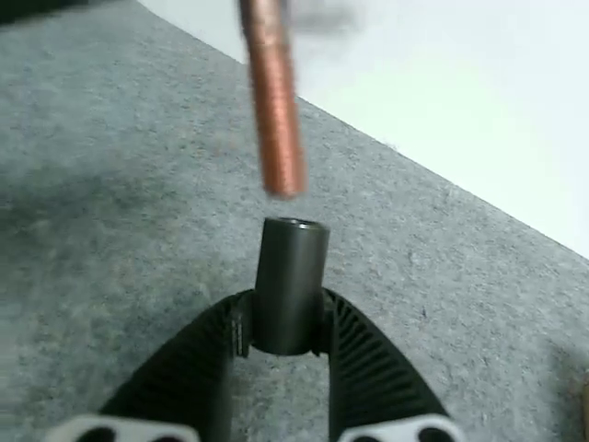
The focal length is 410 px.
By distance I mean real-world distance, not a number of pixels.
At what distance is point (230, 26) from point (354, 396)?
21.02 inches

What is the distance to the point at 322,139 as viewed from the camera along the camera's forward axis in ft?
1.44

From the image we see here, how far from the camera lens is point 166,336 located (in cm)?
21.5

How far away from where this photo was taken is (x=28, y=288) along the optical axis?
0.21m

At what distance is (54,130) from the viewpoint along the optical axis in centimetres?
32.0

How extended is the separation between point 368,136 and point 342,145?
0.05 m

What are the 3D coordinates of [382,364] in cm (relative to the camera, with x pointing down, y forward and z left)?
(3.2, 9.4, -1.7)

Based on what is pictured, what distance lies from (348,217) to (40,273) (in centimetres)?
21.6

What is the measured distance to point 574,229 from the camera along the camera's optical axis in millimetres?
401

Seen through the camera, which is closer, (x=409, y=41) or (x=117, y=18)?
(x=409, y=41)

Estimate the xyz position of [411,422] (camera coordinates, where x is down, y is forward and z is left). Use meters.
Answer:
(0.037, 0.077, -0.020)

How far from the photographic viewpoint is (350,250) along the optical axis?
1.018 ft

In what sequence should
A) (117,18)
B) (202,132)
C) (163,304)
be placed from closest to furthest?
(163,304) → (202,132) → (117,18)

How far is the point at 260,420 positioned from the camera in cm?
19.5

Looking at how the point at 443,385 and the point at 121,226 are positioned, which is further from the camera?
the point at 121,226

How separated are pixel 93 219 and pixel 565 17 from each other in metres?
0.39

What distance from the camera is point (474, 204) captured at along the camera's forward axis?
0.42 m

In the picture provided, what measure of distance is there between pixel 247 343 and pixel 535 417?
0.696 ft

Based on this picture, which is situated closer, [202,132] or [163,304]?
[163,304]

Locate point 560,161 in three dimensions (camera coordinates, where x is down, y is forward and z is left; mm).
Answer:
(-56, 386, -236)

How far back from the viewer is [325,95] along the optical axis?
49.1 centimetres

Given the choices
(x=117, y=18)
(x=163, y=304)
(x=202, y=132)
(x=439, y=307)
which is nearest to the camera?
(x=163, y=304)
